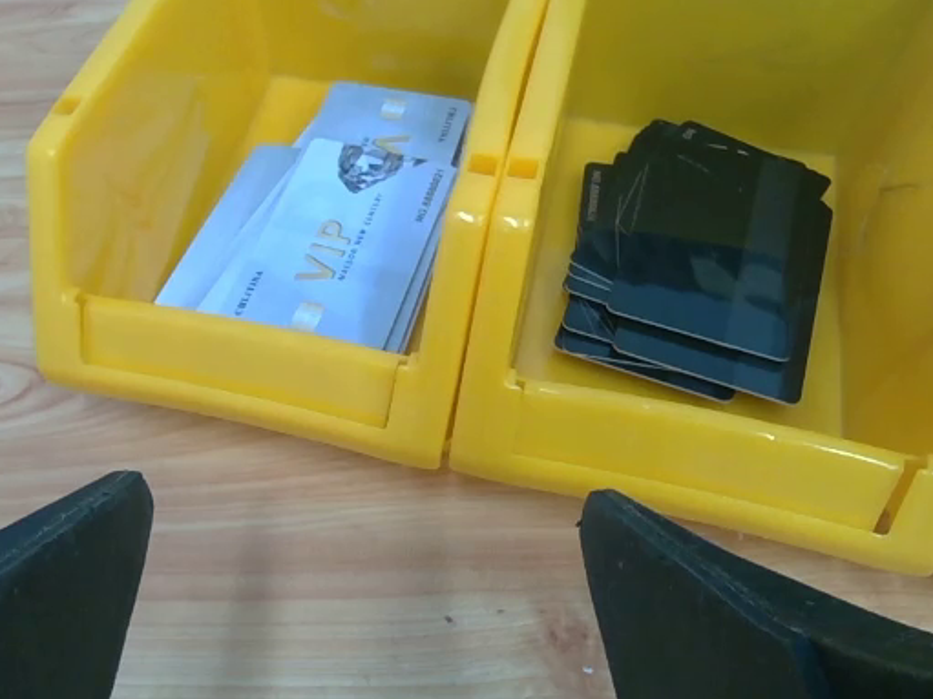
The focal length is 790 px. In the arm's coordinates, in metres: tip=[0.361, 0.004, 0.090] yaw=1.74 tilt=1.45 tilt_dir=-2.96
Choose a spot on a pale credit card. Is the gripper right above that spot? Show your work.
Pale credit card: at (404, 121)
Spot straight below the gripper: (377, 624)
Offset right in the image ≈ 0.011 m
Offset up in the image ≈ 0.177 m
Image right, in the arm's axes = (cos(yaw), sin(yaw)) = (cos(1.74), sin(1.74)) = (-0.168, 0.986)
Image up, in the arm's axes = (-sin(yaw), cos(yaw)) = (-0.986, -0.168)
Move = offset right × image right + offset up × image up = 0.011 × (-0.168, 0.986) + 0.177 × (-0.986, -0.168) = (-0.176, -0.019) m
New position = tip + move = (0.361, 0.004) + (-0.176, -0.019) = (0.185, -0.015) m
Distance to move = √((-0.176)² + (-0.019)²) = 0.177 m
Lined up (within 0.02 m)? 0.177 ≥ 0.02, so no
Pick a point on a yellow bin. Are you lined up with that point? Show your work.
Yellow bin: at (243, 30)
Spot straight below the gripper: (377, 624)
Offset right in the image ≈ -0.046 m
Offset up in the image ≈ 0.205 m
Image right, in the arm's axes = (cos(yaw), sin(yaw)) = (cos(1.74), sin(1.74)) = (-0.168, 0.986)
Image up, in the arm's axes = (-sin(yaw), cos(yaw)) = (-0.986, -0.168)
Move = offset right × image right + offset up × image up = -0.046 × (-0.168, 0.986) + 0.205 × (-0.986, -0.168) = (-0.194, -0.080) m
New position = tip + move = (0.361, 0.004) + (-0.194, -0.080) = (0.167, -0.076) m
Distance to move = √((-0.194)² + (-0.080)²) = 0.210 m
Lined up (within 0.02 m)? 0.210 ≥ 0.02, so no
